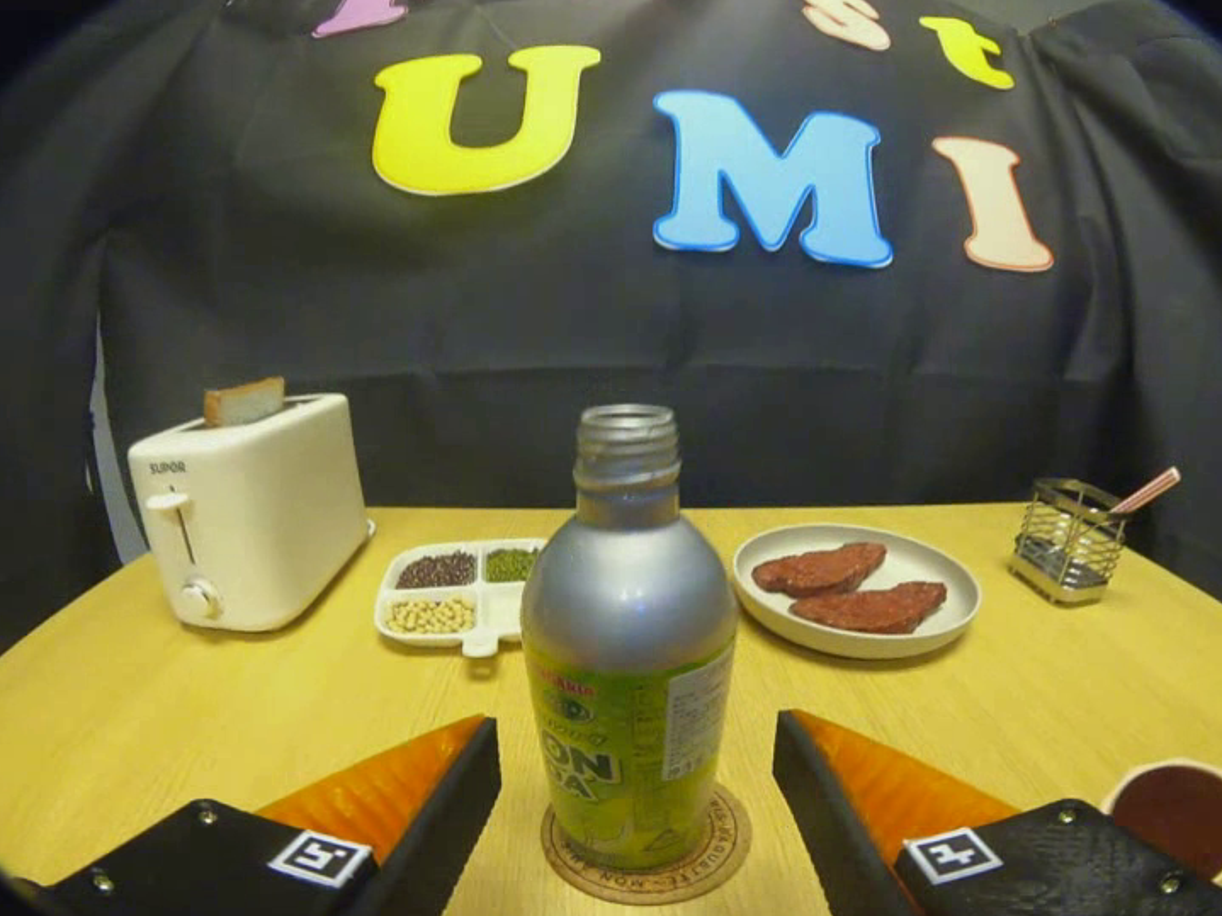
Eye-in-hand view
What's the grasp width for the rounded metal bottle in cm? No need to be exact. Don't use digits.
five centimetres
What's the distance to the rounded metal bottle from the camera position in cm? No need to be exact. Don't use digits.
thirteen centimetres
quick check: the small dish at column 916, row 559 or the round wooden coaster at column 673, row 882 closer to cam?
the round wooden coaster
